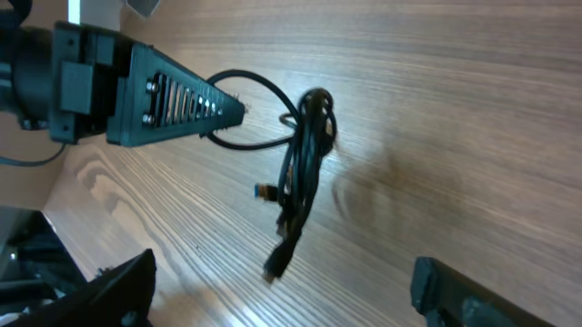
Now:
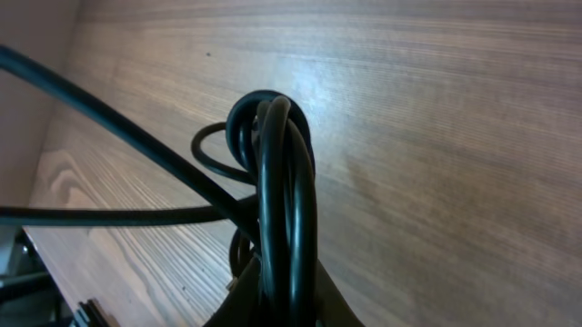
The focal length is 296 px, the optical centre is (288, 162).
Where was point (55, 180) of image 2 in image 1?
[81, 169]
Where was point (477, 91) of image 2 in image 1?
[415, 97]
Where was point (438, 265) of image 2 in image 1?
[387, 209]
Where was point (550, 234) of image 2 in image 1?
[453, 182]
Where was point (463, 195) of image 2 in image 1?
[404, 162]
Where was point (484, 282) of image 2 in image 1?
[415, 217]
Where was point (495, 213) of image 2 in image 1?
[423, 172]
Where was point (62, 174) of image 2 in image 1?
[89, 164]
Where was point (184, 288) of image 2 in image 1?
[197, 247]
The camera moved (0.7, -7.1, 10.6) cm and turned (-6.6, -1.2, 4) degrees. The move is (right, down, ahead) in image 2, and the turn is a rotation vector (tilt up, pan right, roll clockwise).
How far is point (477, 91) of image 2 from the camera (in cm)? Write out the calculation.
Match in image 1: (415, 97)
Lens distortion: small
Without the rotation = (415, 97) rotated by (6.6, 1.2, -4) degrees = (421, 50)
Parallax in x = 421 - 477 = -56 px
Pixels from centre = 421 - 288 = 133 px
Depth = (focal length * move right - pixels from centre * move ahead) / parallax = (296 * 0.7 - 133 * 10.6) / (-56) = (207.2 - 1409.8) / (-56) = -1202.6 / (-56) = 21.5 cm
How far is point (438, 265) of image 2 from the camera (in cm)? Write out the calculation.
Match in image 1: (387, 209)
Lens distortion: small
Without the rotation = (387, 209) rotated by (6.6, 1.2, -4) degrees = (395, 168)
Parallax in y = 168 - 265 = -97 px
Pixels from centre = 168 - 162 = 6 px
Depth = (focal length * move down - pixels from centre * move ahead) / parallax = (296 * (-7.1) - 6 * 10.6) / (-97) = (-2101.6 - 63.6) / (-97) = -2165.2 / (-97) = 22.3 cm
